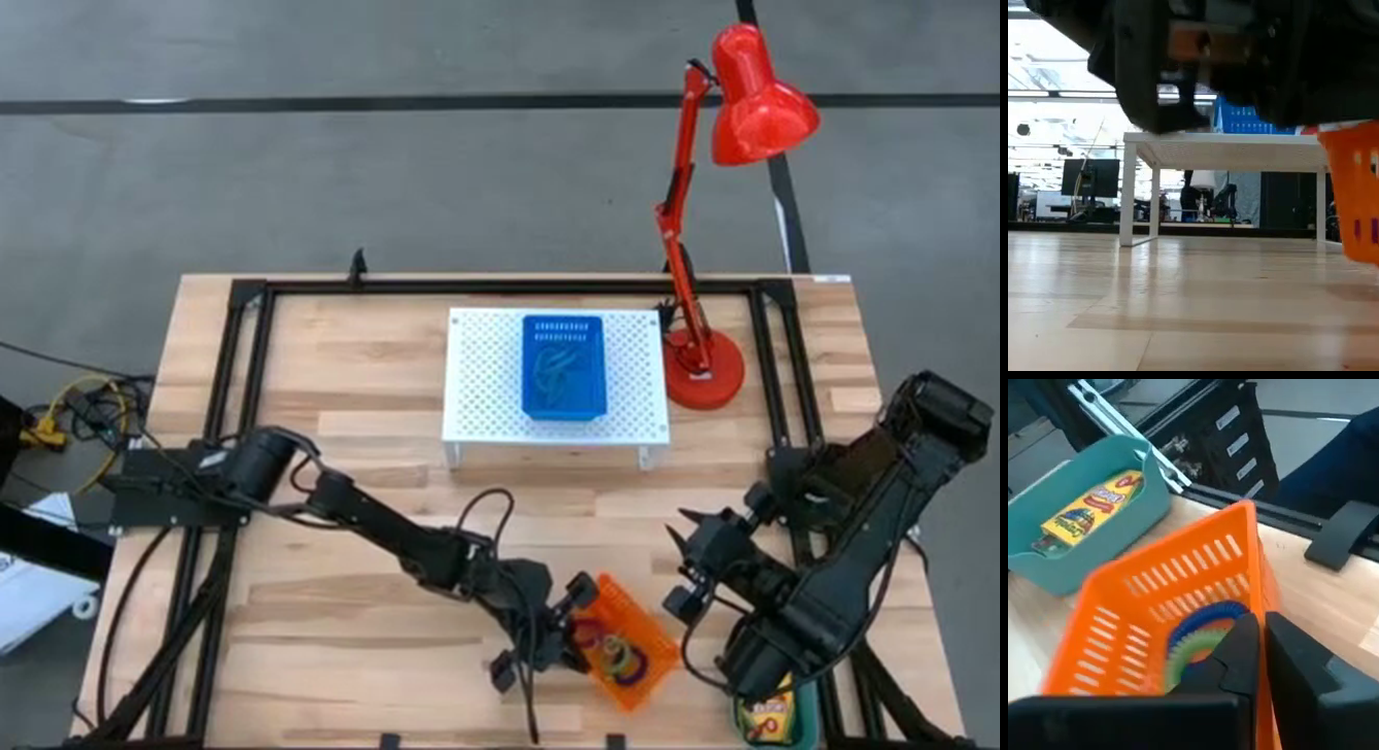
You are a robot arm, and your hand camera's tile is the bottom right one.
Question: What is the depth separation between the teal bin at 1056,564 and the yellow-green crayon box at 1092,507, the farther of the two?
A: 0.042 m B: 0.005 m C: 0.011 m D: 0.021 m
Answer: A

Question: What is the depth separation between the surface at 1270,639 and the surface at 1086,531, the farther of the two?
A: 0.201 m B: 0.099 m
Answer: A

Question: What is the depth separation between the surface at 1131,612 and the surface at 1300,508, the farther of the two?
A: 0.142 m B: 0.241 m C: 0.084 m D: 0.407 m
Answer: D

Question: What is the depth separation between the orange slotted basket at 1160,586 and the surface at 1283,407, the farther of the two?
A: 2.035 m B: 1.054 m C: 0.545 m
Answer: A

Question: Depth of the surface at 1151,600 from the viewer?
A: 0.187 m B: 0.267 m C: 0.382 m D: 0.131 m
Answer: A

